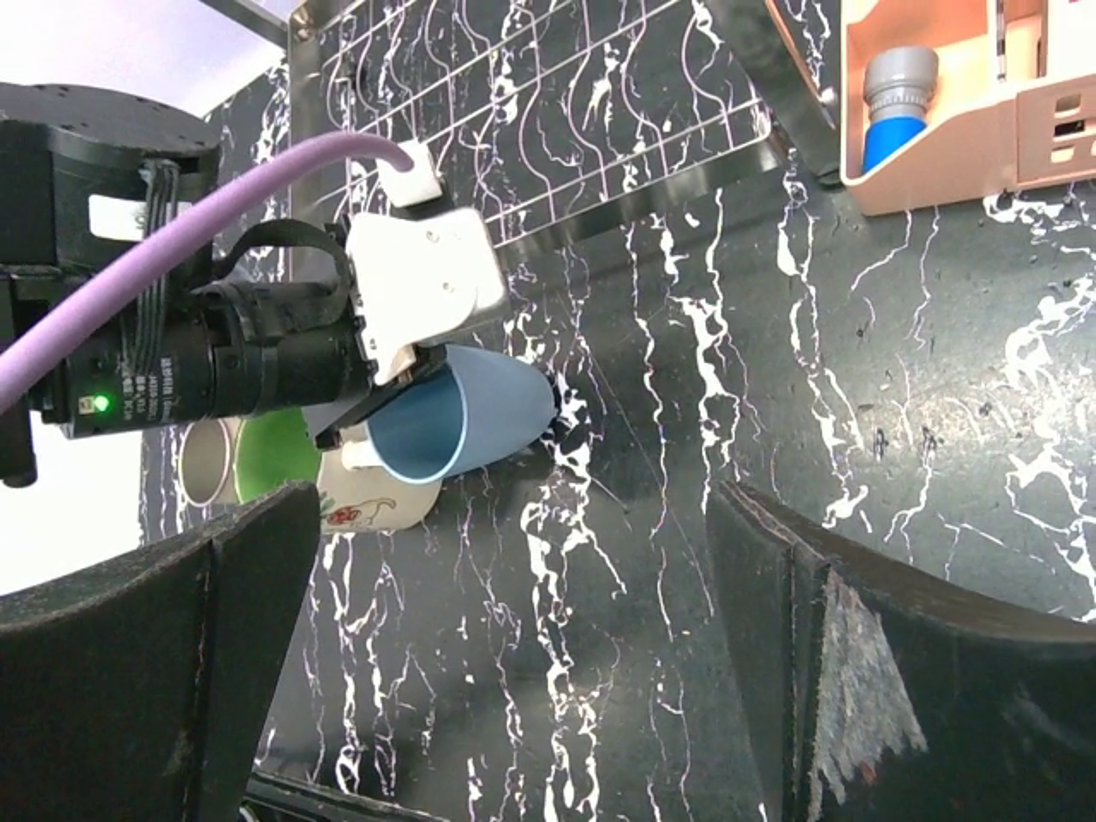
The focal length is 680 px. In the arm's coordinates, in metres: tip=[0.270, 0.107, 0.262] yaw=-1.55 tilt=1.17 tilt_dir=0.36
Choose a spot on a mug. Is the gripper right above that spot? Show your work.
Mug: at (485, 406)
Going straight down, the gripper lands at: (819, 514)
Error right in the image ~ -0.144 m
Error up in the image ~ 0.058 m
Image right, in the arm's axes = (cos(yaw), sin(yaw)) = (cos(-1.55), sin(-1.55)) = (0.021, -1.000)
Image up, in the arm's axes = (-sin(yaw), cos(yaw)) = (1.000, 0.021)
Move = error right * image right + error up * image up = -0.144 * (0.021, -1.000) + 0.058 * (1.000, 0.021) = (0.055, 0.145) m
Target = tip + move = (0.270, 0.107) + (0.055, 0.145) = (0.325, 0.252) m
Distance to move = sqrt(0.055**2 + 0.145**2) = 0.155 m
Lined up (within 0.02 m)? 0.155 >= 0.02, so no
